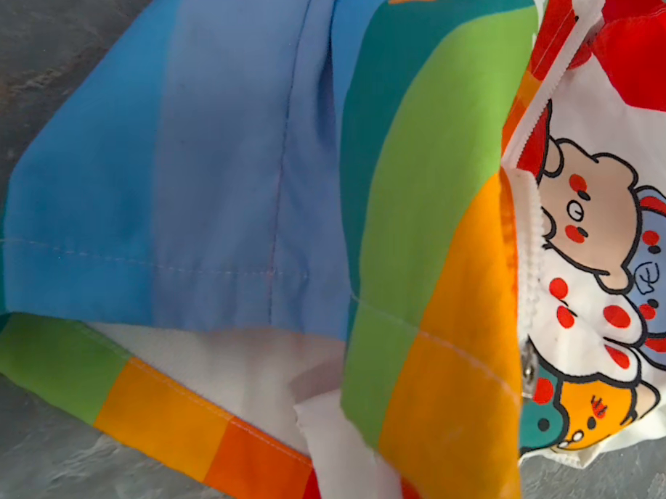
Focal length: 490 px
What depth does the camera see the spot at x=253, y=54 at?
about 18.4 centimetres

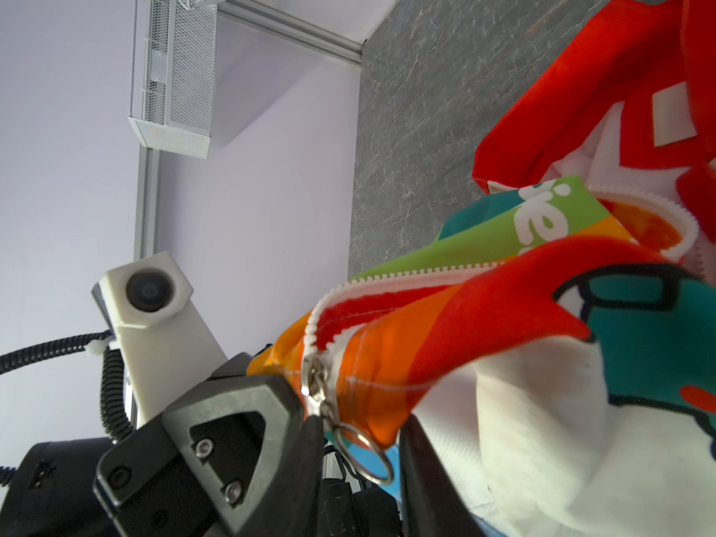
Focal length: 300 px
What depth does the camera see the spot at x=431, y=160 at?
about 41.3 centimetres

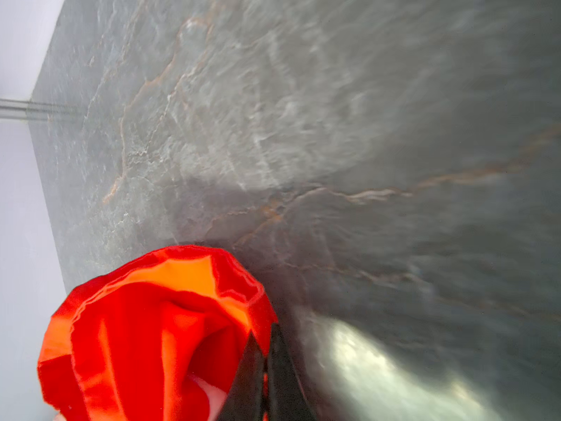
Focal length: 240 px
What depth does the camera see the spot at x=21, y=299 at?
about 49.5 centimetres

